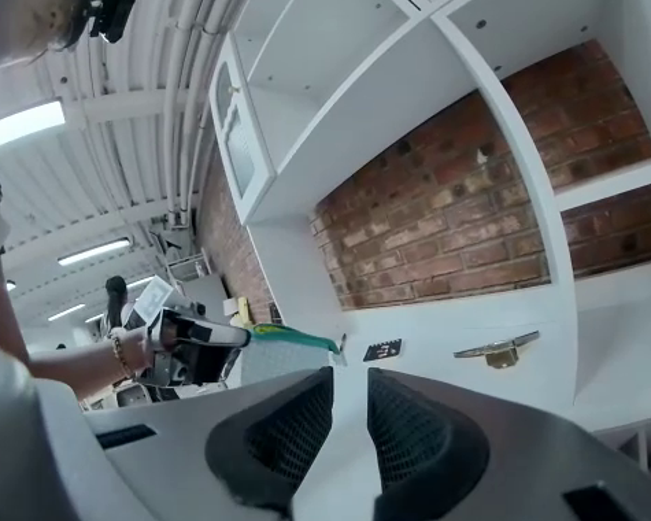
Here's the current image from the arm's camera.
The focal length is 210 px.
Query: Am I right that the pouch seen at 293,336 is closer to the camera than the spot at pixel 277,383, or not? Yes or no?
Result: No
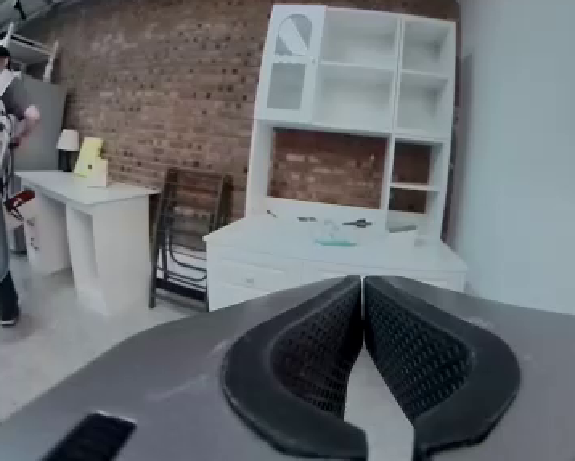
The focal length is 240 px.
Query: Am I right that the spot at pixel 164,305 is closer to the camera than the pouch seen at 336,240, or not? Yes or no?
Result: No
